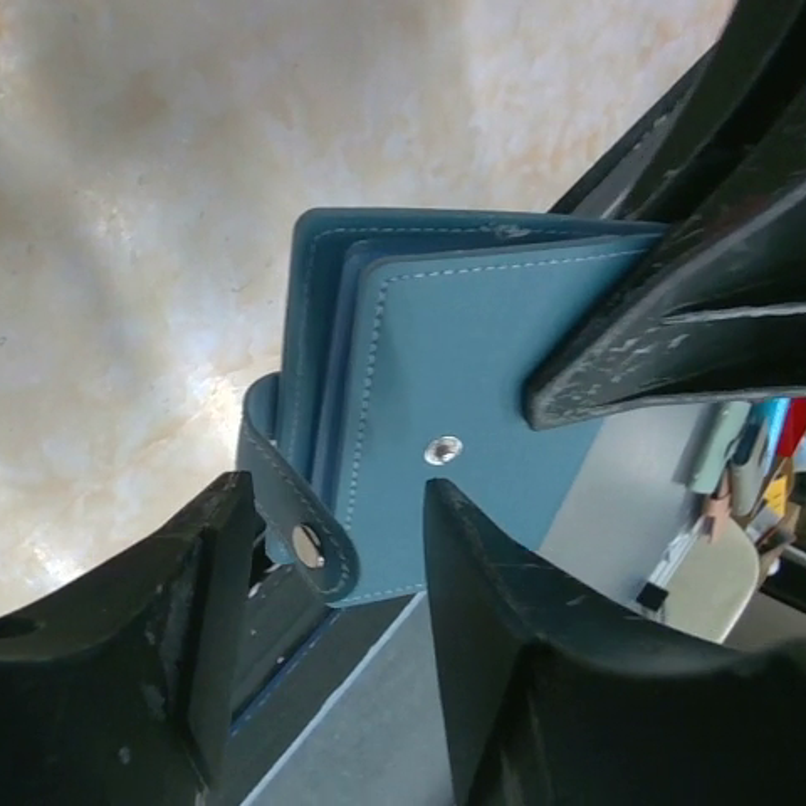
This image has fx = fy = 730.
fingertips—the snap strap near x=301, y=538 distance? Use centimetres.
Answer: 2 cm
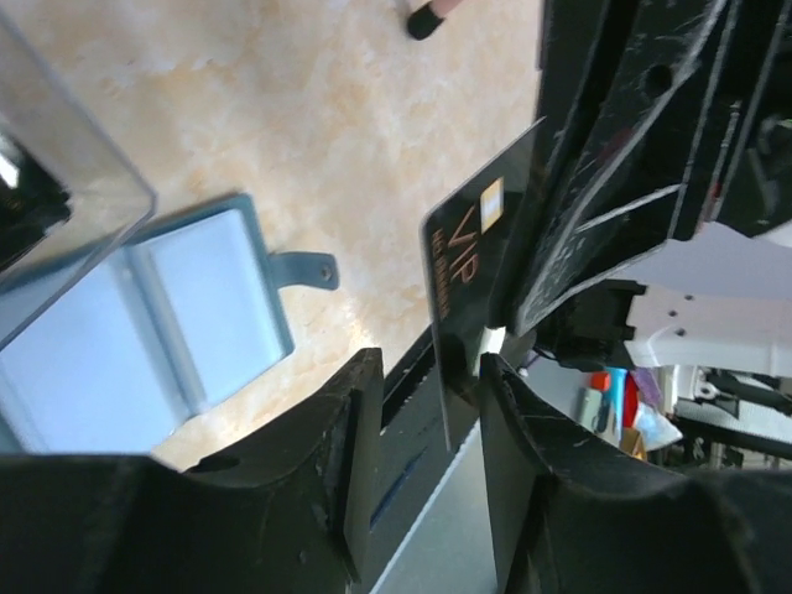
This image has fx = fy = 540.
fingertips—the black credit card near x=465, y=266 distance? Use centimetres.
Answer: 3 cm
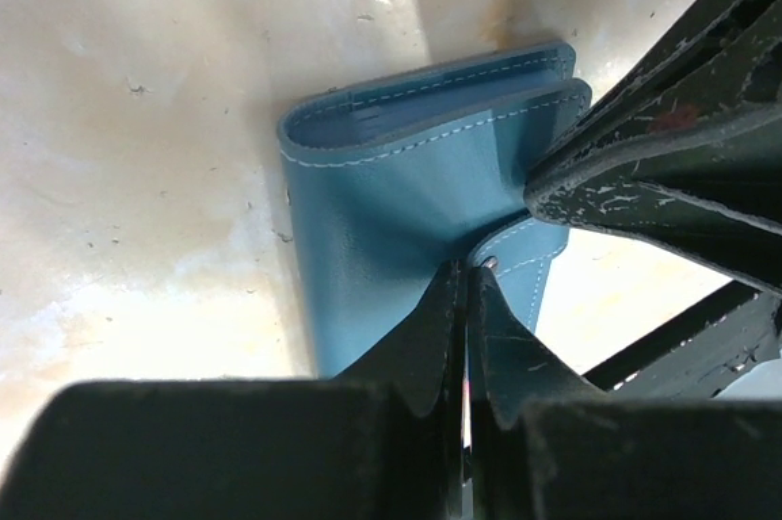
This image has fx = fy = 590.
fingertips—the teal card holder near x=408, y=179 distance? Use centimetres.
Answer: 4 cm
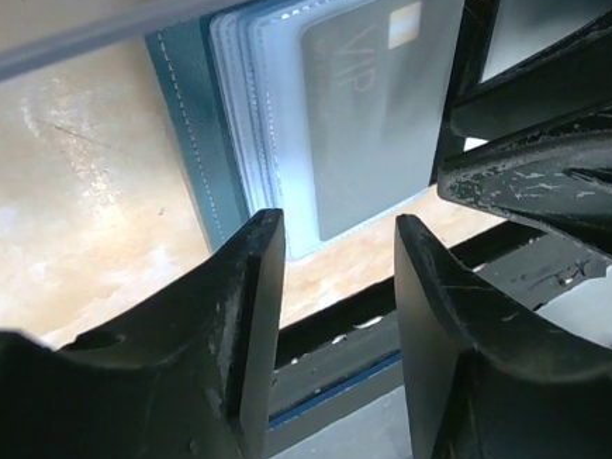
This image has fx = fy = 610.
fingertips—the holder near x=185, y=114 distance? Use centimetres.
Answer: 5 cm
